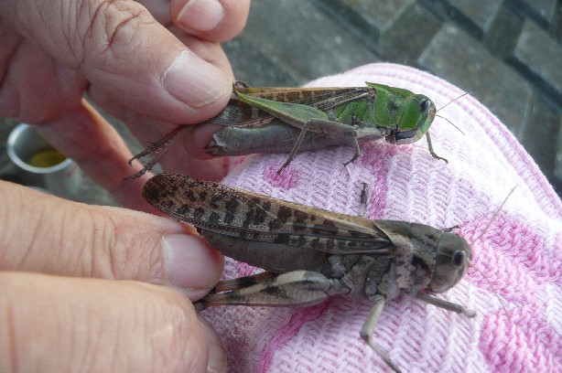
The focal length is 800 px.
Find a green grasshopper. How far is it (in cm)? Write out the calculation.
Position in the image: (310, 121)
Opposite edges: (129, 162), (434, 110)
Apparent size = sqrt((434 - 129)^2 + (162 - 110)^2) = 309 px
Real size: about 5.3 cm
Depth = focal length * real size / apparent size = 800 * 5.3 / 309 = 13.7 cm
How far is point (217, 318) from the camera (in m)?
0.12
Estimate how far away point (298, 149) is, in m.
0.14
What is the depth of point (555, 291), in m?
0.12
